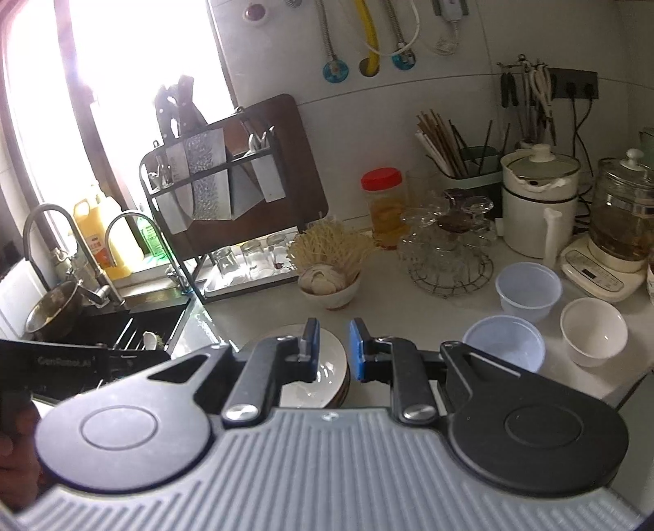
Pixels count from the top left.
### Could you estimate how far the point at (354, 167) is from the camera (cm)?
I'd estimate 69.4 centimeters.

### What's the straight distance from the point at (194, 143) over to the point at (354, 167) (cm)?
About 36.5 centimeters, straight-line.

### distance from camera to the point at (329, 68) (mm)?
Around 571 millimeters.

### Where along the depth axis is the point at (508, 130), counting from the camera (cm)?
Depth: 59.7 centimeters.

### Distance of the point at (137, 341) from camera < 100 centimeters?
Yes.

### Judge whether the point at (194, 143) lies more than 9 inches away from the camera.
Yes.

